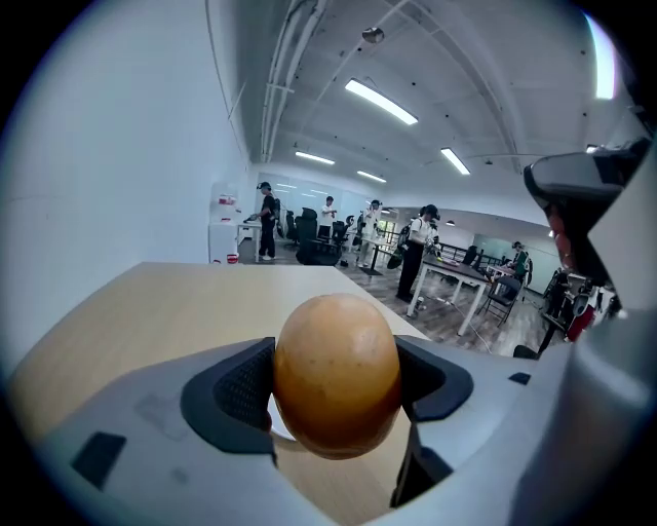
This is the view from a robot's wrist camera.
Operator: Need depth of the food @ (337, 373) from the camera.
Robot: 2.7 inches
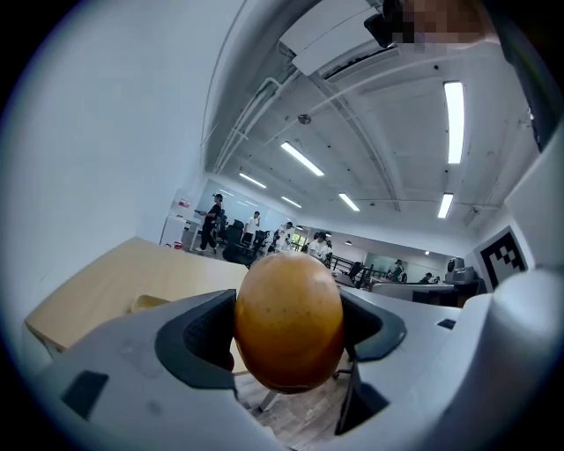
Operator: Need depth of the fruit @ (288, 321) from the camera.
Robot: 2.7 inches
